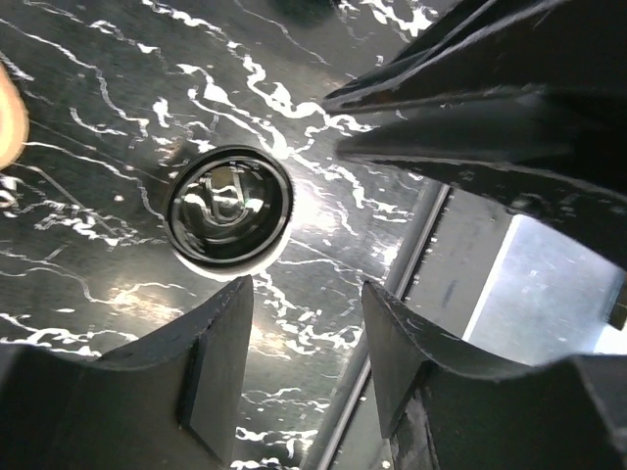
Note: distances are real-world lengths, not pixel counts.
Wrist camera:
[INFO] dist pixel <379, 449> to pixel <527, 222>: 370 mm
[INFO] pixel <379, 449> camera range: 489 mm
[INFO] pixel <262, 438> camera range: 415 mm
[INFO] 3D dist pixel <607, 172> to pixel <105, 284>: 345 mm
[INFO] pixel <409, 143> vs pixel <607, 172> farther: pixel <409, 143>
[INFO] pixel <105, 284> observed depth: 323 mm
[INFO] which farther pixel <592, 85> or pixel <527, 222>: pixel <527, 222>
